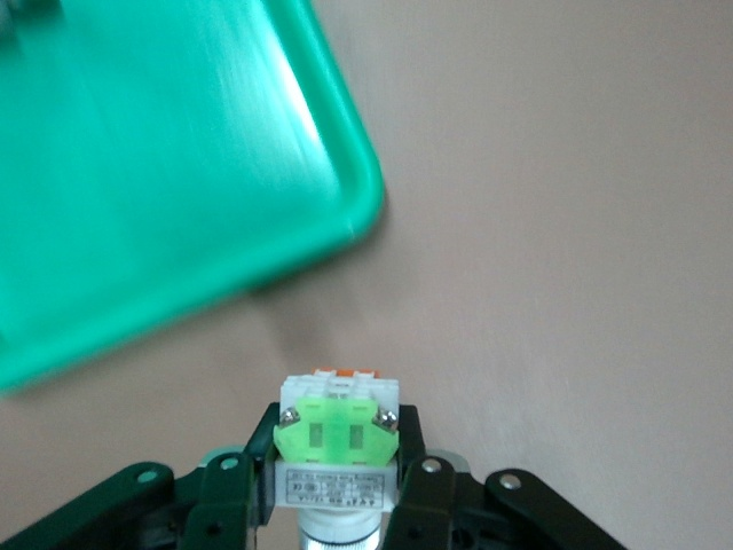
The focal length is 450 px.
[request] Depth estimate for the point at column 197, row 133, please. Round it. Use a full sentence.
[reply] The distance between the lens and the point at column 197, row 133 is 24cm.
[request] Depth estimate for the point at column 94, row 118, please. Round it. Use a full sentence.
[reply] The distance between the lens and the point at column 94, row 118 is 24cm.
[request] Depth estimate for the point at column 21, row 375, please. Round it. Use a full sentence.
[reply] The distance between the lens and the point at column 21, row 375 is 23cm.
